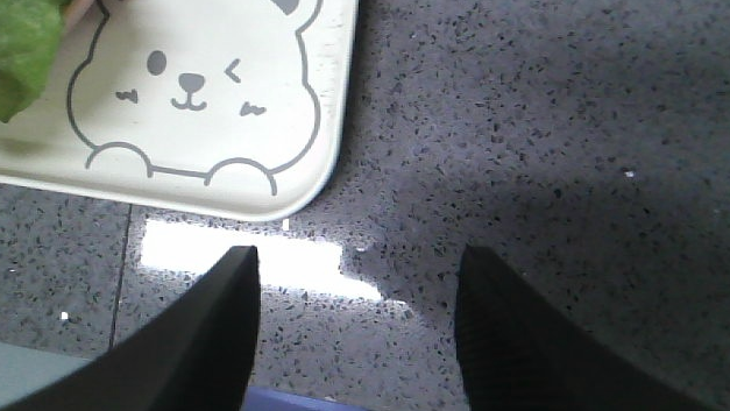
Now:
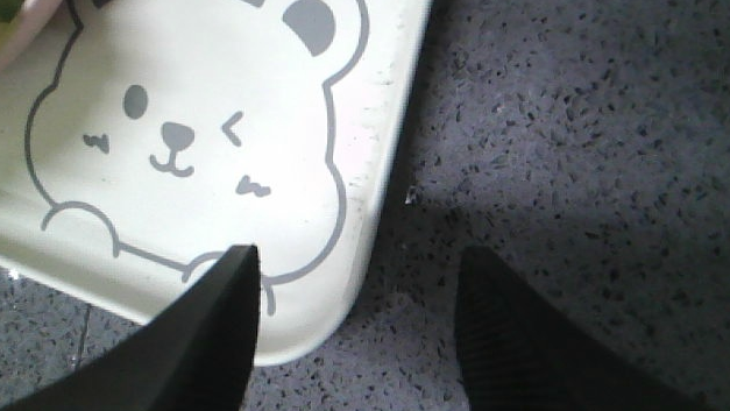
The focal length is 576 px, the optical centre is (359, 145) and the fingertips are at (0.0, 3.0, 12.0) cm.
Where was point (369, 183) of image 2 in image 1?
[334, 93]
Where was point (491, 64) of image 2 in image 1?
[405, 8]
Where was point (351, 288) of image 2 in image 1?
[329, 163]
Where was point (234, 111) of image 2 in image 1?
[233, 59]
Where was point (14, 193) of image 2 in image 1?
[60, 145]
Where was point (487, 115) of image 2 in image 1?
[406, 40]
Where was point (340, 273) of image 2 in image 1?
[321, 155]
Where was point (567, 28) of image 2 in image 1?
out of view
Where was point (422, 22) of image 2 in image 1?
out of view
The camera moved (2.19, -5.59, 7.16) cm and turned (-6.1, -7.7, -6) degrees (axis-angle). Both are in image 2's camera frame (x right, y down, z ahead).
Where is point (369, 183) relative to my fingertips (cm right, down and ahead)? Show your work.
In image 1: (334, 93)
Lens distortion: small
Corrected for the turn = (334, 93) rotated by (6.1, 7.7, 6) degrees = (421, 32)
Shift in y = 32 − 183 = -151 px
Pixels from centre = 32 − 145 = -113 px
Depth = (focal length × move down − pixels from centre × move ahead) ÷ shift = (576 × (-5.59) − (-113) × 7.16) ÷ (-151) = (-3219.84 − (-809.08)) ÷ (-151) = -2410.76 ÷ (-151) = 16.0 cm
Right of the camera = (x − centre x) × depth ÷ focal length = (369 − 359) × 16.0 ÷ 576 = 0.3 cm
Down from the camera = (y − centre y) × depth ÷ focal length = (183 − 145) × 16.0 ÷ 576 = 1.1 cm
From the fingertips = (right, down, depth) − fingertips = (0.3, 1.1, 16.0) − (0.0, 3.0, 12.0) = (0.3, -1.9, 4.0) cm
Would closing now pinch that exact spot? no
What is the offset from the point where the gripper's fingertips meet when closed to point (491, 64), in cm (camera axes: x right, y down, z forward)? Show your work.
In image 1: (405, 8)
Lens distortion: small
Corrected for the turn = (405, 8) rotated by (6.1, 7.7, 6) degrees = (505, -52)
Shift in y = -52 − 64 = -116 px
Pixels from centre = -52 − 145 = -197 px
Depth = (focal length × move down − pixels from centre × move ahead) ÷ shift = (576 × (-5.59) − (-197) × 7.16) ÷ (-116) = (-3219.84 − (-1410.52)) ÷ (-116) = -1809.32 ÷ (-116) = 15.6 cm
Right of the camera = (x − centre x) × depth ÷ focal length = (491 − 359) × 15.6 ÷ 576 = 3.6 cm
Down from the camera = (y − centre y) × depth ÷ focal length = (64 − 145) × 15.6 ÷ 576 = -2.2 cm
From the fingertips = (right, down, depth) − fingertips = (3.6, -2.2, 15.6) − (0.0, 3.0, 12.0) = (3.6, -5.2, 3.6) cm
Would closing now pinch that exact spot? no
